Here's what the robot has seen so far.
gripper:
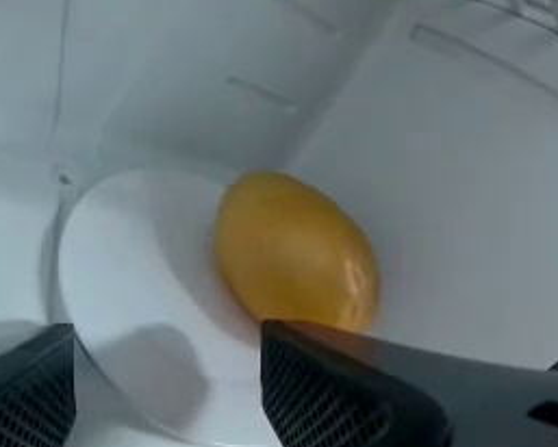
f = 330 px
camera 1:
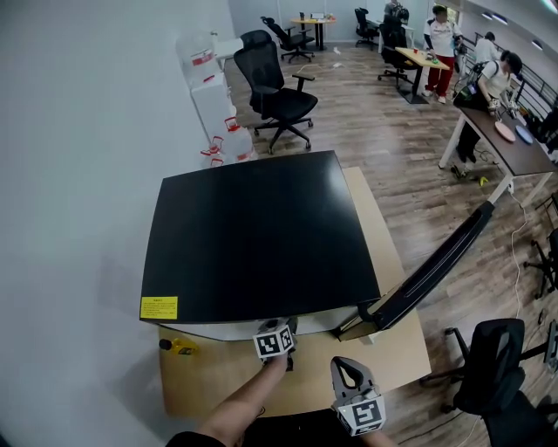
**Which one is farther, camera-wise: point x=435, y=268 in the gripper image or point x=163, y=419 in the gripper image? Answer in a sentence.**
Between point x=435, y=268 in the gripper image and point x=163, y=419 in the gripper image, the greater distance from the camera belongs to point x=435, y=268 in the gripper image.

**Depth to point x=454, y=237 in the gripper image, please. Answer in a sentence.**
The camera depth at point x=454, y=237 in the gripper image is 16.9 centimetres.

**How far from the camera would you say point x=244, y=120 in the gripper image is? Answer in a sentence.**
Along the camera's viewing axis, point x=244, y=120 in the gripper image is 21.7 centimetres out.

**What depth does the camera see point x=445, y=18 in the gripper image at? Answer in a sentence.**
Looking through the camera, point x=445, y=18 in the gripper image is about 18.9 centimetres away.

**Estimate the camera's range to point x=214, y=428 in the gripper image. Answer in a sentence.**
Point x=214, y=428 in the gripper image is at a depth of 10.1 centimetres.

